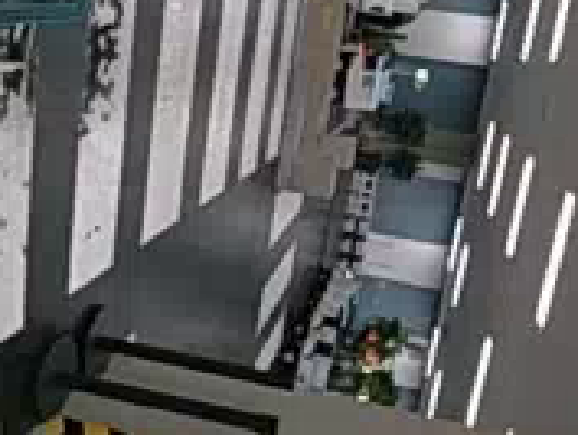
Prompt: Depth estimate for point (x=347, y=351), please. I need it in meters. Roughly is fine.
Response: 10.82 m.

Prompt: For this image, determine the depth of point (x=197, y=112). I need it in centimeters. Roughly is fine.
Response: 388 cm.

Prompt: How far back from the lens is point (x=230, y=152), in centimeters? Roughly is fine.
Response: 476 cm.

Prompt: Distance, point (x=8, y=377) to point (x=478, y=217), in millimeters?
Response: 10293 mm.

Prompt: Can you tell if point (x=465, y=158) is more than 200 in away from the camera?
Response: Yes.

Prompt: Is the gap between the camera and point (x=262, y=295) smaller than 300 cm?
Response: No.

